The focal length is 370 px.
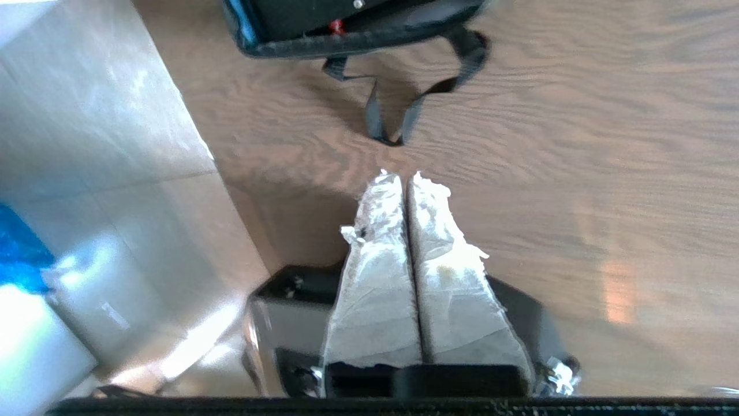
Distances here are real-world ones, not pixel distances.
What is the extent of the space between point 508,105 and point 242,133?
1.599 feet

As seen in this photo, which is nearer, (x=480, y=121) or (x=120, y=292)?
(x=480, y=121)

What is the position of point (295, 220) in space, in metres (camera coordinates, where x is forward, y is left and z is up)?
(0.785, 0.161, -0.019)

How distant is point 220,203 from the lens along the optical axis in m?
0.853

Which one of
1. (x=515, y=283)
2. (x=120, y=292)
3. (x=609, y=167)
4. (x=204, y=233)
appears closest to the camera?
(x=609, y=167)

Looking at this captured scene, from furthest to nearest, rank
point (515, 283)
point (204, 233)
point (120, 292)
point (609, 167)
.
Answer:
point (120, 292)
point (204, 233)
point (515, 283)
point (609, 167)

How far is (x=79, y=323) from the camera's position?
1827 millimetres

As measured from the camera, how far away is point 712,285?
19.40 inches

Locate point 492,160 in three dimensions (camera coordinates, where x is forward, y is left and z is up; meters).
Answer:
(0.530, -0.172, 0.073)

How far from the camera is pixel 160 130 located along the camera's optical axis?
81.8 cm

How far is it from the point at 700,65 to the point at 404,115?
13.08 inches

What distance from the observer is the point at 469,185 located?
0.566m

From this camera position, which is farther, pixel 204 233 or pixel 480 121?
pixel 204 233

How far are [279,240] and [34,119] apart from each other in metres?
0.837

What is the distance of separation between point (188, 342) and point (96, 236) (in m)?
0.527

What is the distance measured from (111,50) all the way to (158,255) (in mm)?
624

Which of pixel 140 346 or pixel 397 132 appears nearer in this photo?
pixel 397 132

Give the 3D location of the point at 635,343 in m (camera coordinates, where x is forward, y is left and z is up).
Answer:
(0.595, -0.423, -0.211)

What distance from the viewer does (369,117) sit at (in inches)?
21.88

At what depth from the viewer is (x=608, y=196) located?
1.601 feet

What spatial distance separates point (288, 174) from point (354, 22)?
15.67 inches

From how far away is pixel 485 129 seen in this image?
513mm

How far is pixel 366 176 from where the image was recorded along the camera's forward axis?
0.643 meters
